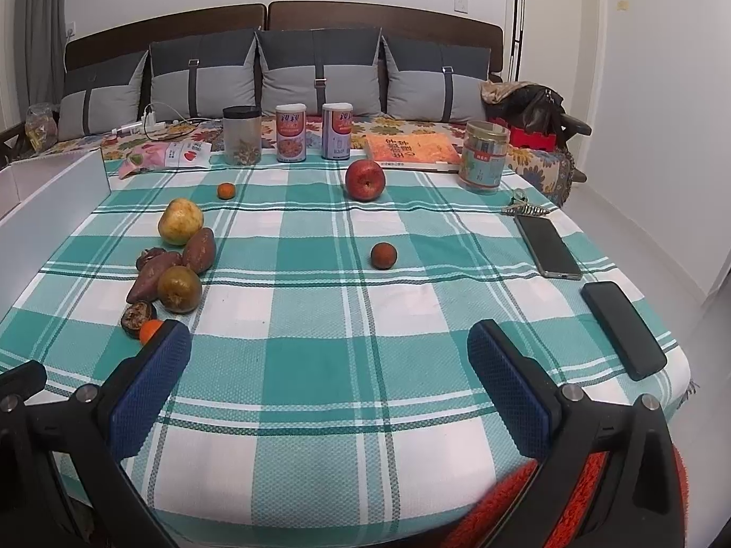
Prompt: Turned a quarter turn counterclockwise, would the phone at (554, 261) sit above the small orange at (226, 191) in the picture?
Response: yes

Prompt: To grab the small orange at (226, 191) from the side while staying clear of the red apple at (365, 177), approach from its right or left side, camera's view?
Response: left

Prompt: Were this image turned on its side clockwise, would the red apple be shown above or below the phone?
Response: above

